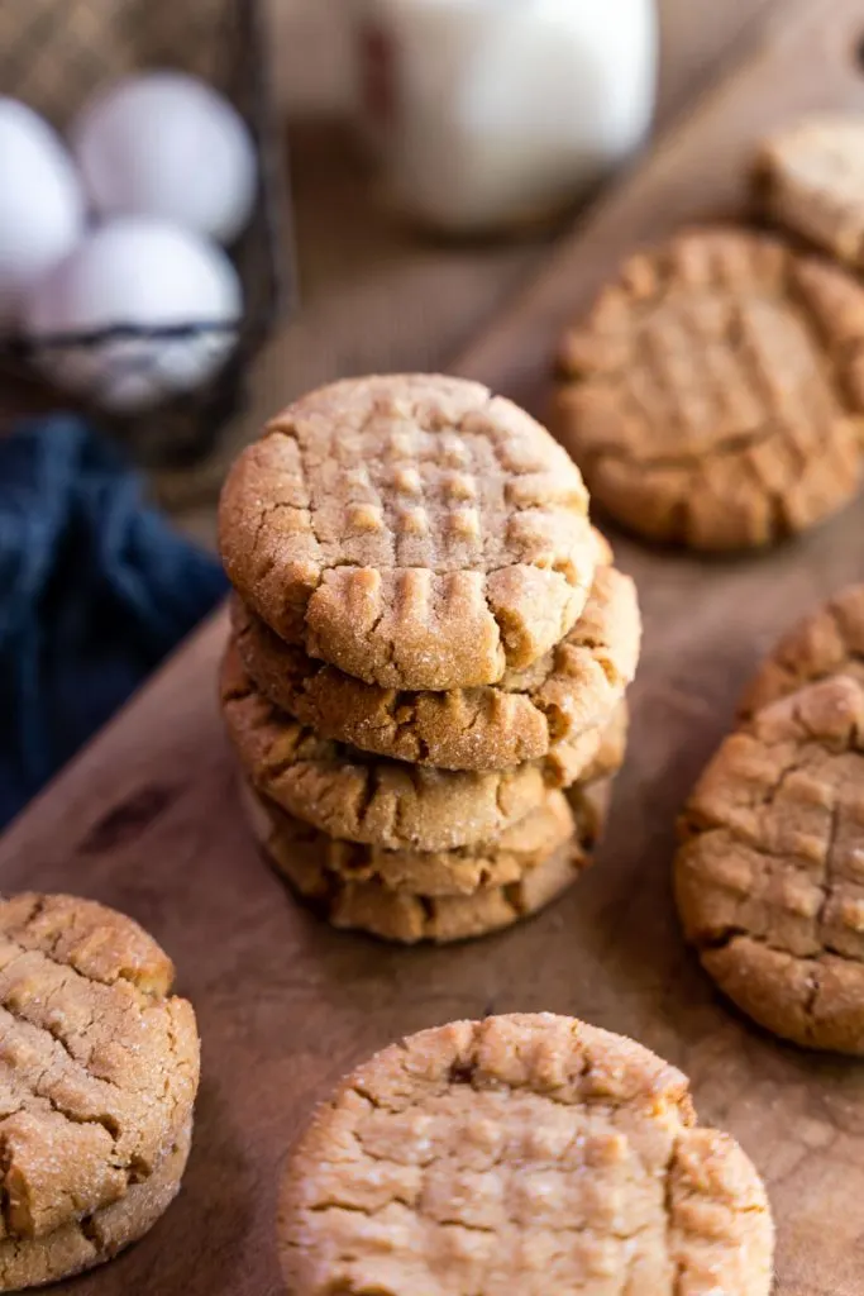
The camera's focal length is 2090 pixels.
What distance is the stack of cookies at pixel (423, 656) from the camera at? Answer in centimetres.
35.4 cm

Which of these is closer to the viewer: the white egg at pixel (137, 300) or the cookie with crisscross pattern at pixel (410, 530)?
the cookie with crisscross pattern

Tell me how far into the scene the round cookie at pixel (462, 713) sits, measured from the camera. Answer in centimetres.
36.2 cm

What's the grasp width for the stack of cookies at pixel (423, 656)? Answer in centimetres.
7.5 cm

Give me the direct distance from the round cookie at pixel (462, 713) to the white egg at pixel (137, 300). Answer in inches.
6.9 in

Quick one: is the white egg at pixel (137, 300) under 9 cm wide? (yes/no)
yes

